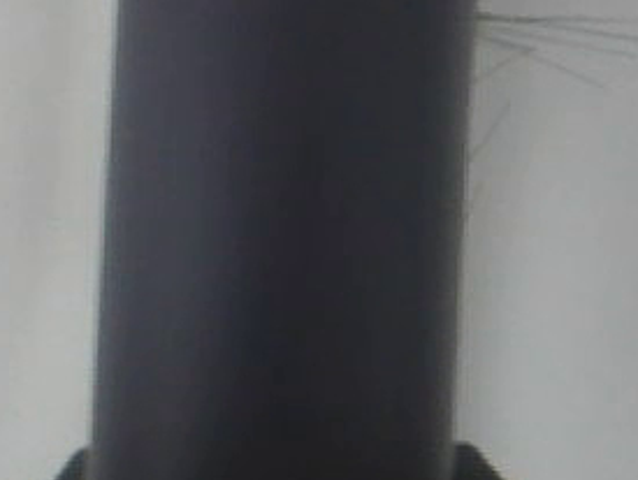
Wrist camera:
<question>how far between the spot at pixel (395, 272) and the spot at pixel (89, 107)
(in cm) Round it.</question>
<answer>15</answer>
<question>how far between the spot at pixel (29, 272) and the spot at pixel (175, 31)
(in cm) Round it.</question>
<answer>15</answer>
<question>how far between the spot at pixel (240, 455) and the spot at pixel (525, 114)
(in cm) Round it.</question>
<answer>16</answer>
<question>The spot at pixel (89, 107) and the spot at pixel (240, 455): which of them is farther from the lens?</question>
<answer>spot at pixel (89, 107)</answer>
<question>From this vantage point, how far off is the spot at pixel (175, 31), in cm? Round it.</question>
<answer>9</answer>
